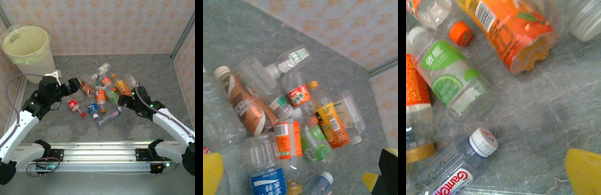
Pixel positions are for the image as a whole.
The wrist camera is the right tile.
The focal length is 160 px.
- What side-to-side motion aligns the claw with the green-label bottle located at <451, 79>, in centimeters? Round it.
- The side offset from the fingertips to the green-label bottle located at <451, 79> works out to 4cm to the left.
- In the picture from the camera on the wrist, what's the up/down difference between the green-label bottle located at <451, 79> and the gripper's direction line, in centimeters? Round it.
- The vertical component of the green-label bottle located at <451, 79>'s offset from the gripper axis, in the wrist image, is 1cm up.
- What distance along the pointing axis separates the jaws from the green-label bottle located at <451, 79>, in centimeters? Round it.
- The fingertips would draw level with the green-label bottle located at <451, 79> after a forward move of 10cm.
